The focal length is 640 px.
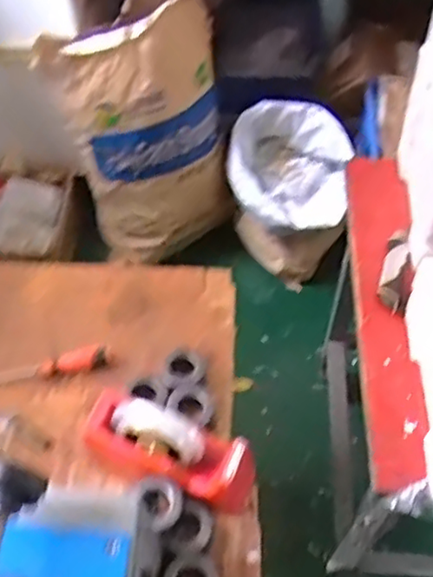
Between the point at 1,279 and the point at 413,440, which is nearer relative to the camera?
the point at 413,440

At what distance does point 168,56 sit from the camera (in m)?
1.461

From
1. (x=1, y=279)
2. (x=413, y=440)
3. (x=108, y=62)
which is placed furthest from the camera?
(x=108, y=62)

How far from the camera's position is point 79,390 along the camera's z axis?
865 millimetres

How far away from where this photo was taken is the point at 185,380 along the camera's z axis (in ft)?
2.703

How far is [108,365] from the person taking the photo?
2.866 ft

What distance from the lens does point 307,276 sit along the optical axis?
1739 mm

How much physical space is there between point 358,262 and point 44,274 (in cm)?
46.9

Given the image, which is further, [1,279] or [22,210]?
[22,210]

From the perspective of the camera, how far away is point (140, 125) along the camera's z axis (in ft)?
4.996

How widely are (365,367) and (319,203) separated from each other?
82.9 cm

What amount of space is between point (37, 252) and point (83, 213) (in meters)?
0.172

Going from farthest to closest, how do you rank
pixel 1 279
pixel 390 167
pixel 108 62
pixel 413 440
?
1. pixel 108 62
2. pixel 390 167
3. pixel 1 279
4. pixel 413 440

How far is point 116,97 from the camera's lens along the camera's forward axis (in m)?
1.477

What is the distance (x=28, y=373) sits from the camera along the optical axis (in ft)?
2.854

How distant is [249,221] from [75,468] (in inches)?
39.29

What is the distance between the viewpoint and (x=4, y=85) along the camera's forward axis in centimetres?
166.9

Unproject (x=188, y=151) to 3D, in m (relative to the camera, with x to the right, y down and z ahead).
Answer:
(-0.066, -0.327, 1.574)

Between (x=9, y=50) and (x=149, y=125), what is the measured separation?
0.397 meters

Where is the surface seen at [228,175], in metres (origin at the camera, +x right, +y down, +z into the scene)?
(0.031, -0.282, 1.641)

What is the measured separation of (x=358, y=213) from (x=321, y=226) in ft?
1.871

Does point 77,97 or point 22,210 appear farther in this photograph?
point 22,210

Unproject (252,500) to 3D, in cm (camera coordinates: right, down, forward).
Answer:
(4.4, 25.9, 76.0)
